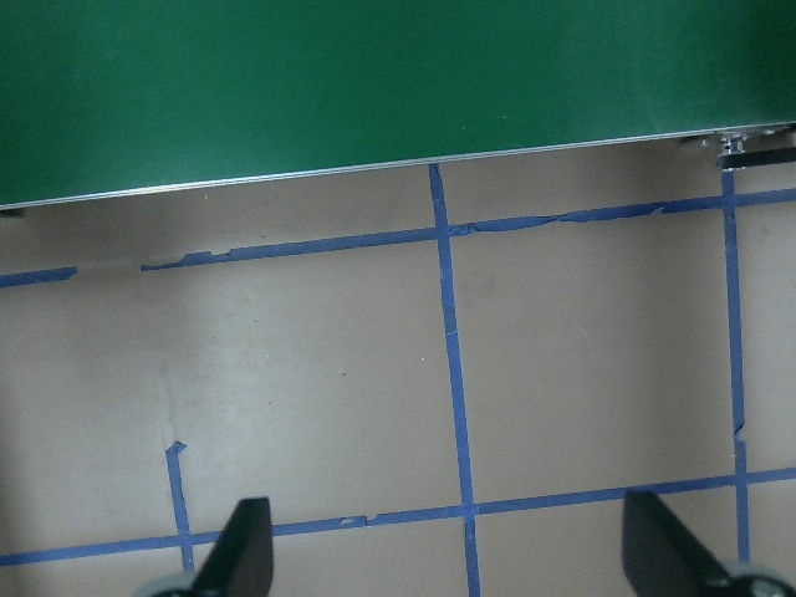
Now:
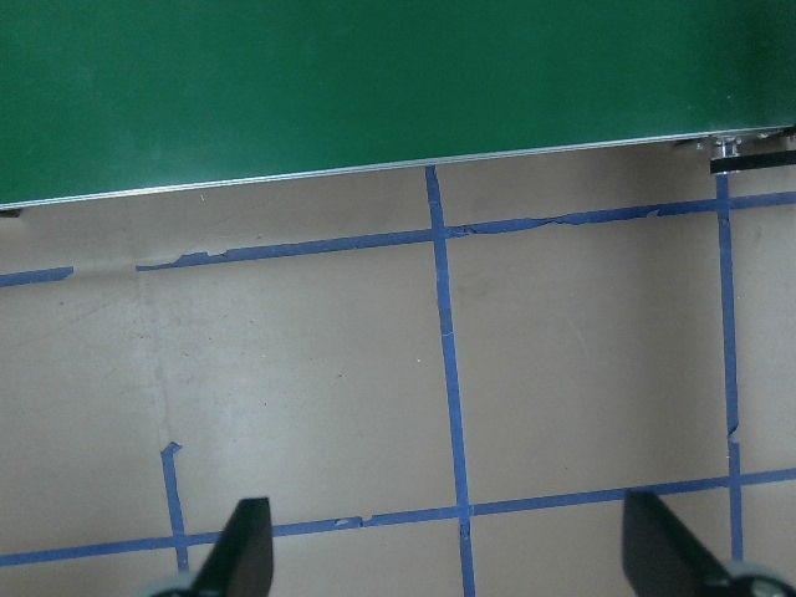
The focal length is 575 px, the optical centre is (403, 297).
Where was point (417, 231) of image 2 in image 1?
[420, 230]
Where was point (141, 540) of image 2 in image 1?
[146, 539]
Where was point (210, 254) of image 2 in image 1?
[214, 253]
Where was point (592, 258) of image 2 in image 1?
[597, 255]
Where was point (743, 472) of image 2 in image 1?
[749, 470]
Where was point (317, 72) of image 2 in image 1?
[320, 71]
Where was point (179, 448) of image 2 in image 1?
[184, 447]
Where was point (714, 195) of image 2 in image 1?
[720, 192]
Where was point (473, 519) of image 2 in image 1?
[478, 518]
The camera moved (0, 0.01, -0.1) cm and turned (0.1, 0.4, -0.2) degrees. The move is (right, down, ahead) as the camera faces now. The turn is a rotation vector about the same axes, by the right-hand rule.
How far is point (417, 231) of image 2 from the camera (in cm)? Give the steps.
Match in image 1: (420, 230)
Lens distortion: small
Corrected for the turn = (420, 230) rotated by (-0.1, -0.4, 0.2) degrees = (416, 231)
Shift in x = 416 − 417 = -1 px, too small to triangulate
Depth by eye ≈ 47.5 cm
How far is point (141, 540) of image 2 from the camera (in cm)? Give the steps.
Match in image 1: (146, 539)
Lens distortion: small
Corrected for the turn = (146, 539) rotated by (-0.1, -0.4, 0.2) degrees = (140, 540)
Shift in x = 140 − 141 = -1 px, too small to triangulate
Depth by eye ≈ 49.6 cm
